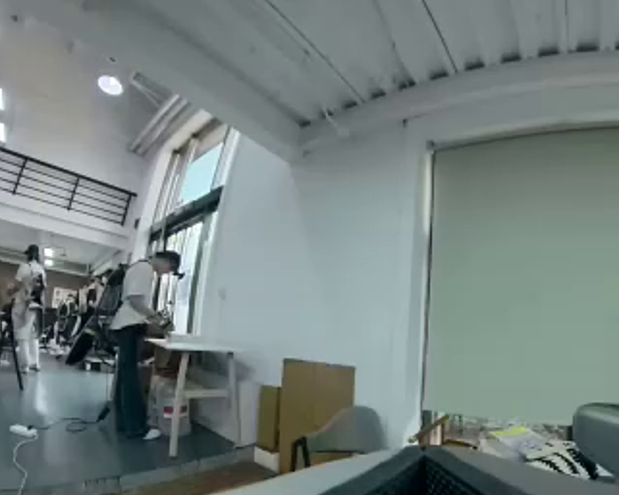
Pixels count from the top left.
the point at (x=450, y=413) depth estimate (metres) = 1.32
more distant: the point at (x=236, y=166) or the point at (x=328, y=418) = point at (x=236, y=166)
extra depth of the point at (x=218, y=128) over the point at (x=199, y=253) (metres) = 1.03
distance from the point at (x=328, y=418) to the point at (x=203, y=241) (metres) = 3.25
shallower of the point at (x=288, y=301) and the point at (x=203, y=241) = point at (x=288, y=301)
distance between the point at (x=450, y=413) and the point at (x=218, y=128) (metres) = 5.51
